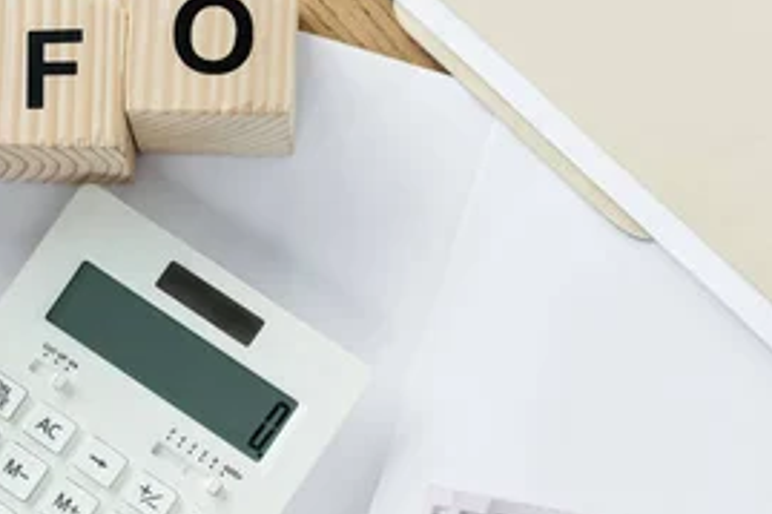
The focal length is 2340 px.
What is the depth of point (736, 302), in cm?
71.9
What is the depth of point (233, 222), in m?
0.742
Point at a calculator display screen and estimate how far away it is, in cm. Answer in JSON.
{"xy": [173, 360], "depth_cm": 72.7}
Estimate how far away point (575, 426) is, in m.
0.726
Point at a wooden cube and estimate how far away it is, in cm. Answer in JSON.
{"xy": [213, 53], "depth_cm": 70.0}
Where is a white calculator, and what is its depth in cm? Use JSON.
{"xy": [78, 509], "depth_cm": 72.1}
